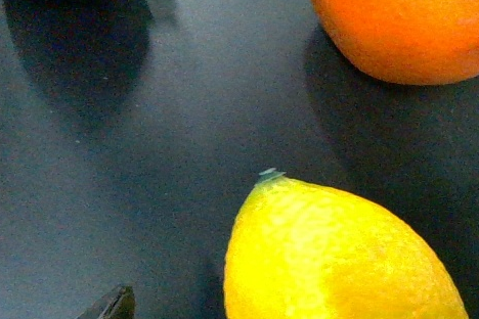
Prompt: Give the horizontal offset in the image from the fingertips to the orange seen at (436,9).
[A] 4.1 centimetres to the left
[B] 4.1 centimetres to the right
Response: [B] 4.1 centimetres to the right

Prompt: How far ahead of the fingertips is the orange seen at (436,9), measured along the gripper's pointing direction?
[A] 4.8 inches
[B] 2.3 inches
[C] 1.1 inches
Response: [B] 2.3 inches

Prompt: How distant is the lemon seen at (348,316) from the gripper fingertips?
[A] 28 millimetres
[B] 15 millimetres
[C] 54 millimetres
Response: [B] 15 millimetres

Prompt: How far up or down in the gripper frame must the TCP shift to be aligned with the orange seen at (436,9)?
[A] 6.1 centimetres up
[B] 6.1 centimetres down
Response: [A] 6.1 centimetres up

